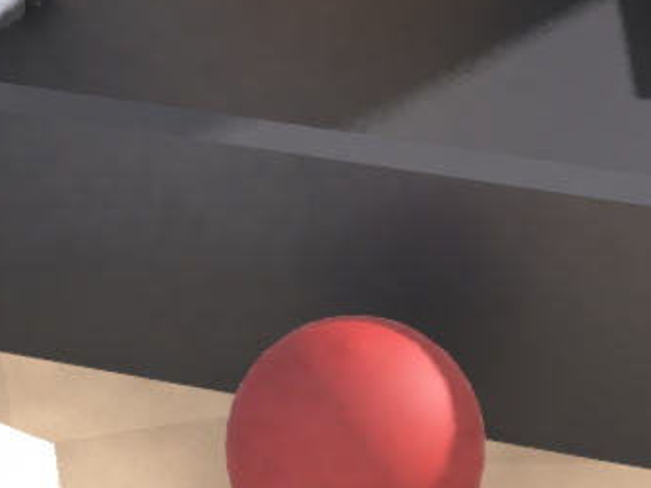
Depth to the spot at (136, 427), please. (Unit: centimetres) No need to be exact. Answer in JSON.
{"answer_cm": 45}
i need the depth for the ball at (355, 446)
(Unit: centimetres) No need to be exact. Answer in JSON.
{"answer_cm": 37}
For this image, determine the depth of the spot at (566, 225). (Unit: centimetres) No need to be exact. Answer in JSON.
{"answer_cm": 40}
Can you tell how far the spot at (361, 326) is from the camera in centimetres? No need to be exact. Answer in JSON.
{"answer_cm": 39}
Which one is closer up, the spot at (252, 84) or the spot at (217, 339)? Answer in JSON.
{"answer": "spot at (217, 339)"}
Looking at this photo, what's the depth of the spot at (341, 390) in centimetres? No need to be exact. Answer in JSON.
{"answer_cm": 38}
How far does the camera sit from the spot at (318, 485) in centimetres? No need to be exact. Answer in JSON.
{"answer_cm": 37}
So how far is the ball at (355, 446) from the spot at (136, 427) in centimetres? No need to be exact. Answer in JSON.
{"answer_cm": 9}
